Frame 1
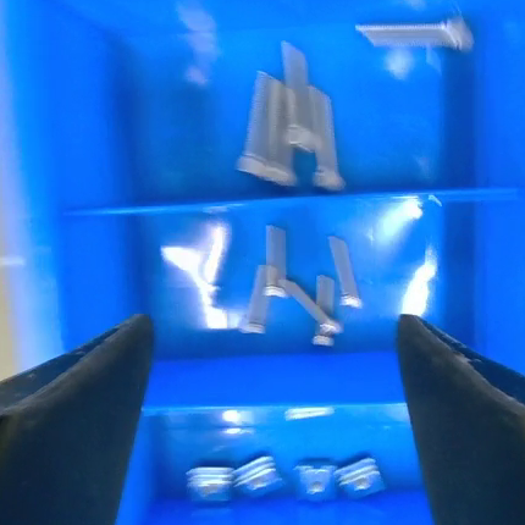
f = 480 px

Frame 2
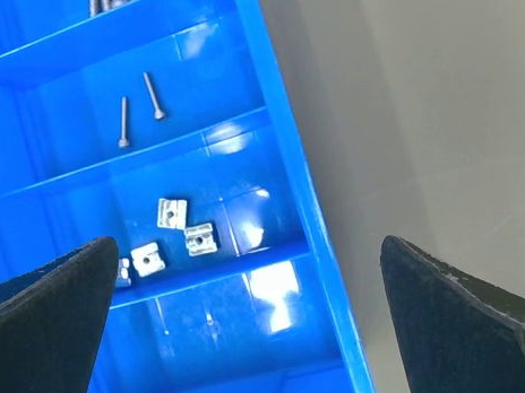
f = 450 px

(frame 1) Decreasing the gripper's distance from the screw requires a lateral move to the right.
